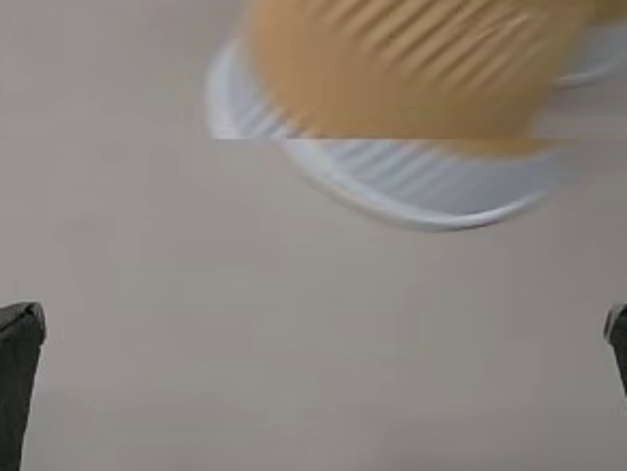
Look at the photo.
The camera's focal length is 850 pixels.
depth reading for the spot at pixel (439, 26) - 15.7 cm.
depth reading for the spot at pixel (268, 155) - 19.2 cm.
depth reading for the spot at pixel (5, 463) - 8.6 cm.
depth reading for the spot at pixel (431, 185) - 18.6 cm.
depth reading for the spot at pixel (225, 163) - 18.7 cm.
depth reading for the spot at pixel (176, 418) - 14.2 cm.
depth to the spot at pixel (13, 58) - 18.7 cm.
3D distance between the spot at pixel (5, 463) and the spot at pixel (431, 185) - 12.0 cm.
